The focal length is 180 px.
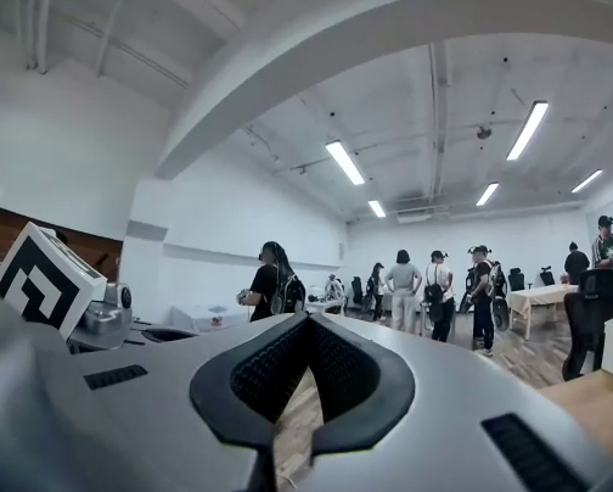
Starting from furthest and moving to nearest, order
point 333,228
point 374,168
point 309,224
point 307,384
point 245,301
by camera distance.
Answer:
point 333,228
point 309,224
point 374,168
point 307,384
point 245,301

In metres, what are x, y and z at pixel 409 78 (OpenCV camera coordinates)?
(1.240, -1.963, 1.472)

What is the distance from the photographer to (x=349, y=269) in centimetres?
603.2

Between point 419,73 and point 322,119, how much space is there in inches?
53.89

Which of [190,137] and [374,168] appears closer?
[190,137]

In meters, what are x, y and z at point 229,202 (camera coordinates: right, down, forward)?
(-1.114, -0.603, 2.463)

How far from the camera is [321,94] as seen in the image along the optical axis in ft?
6.066

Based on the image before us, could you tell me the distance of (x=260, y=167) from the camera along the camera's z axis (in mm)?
2954

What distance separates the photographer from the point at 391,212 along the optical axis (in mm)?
4882

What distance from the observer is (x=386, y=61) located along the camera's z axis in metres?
1.319

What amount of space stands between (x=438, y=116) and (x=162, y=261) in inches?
160.97

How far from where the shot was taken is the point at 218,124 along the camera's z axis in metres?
0.922

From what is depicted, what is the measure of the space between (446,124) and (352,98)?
1568 mm

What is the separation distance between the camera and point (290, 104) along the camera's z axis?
74.98 inches

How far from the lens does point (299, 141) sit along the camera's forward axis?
2.621 m

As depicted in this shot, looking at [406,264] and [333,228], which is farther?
[333,228]

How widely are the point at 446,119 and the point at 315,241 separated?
3.591 meters

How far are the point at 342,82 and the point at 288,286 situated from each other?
2.350 m

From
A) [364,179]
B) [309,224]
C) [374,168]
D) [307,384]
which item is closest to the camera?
[307,384]

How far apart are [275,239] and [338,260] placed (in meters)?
2.822

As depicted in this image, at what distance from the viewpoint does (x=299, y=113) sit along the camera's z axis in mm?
2066

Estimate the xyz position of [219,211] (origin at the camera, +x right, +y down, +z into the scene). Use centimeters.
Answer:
(-119.6, -45.6, 234.2)

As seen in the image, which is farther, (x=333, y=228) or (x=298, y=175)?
(x=333, y=228)
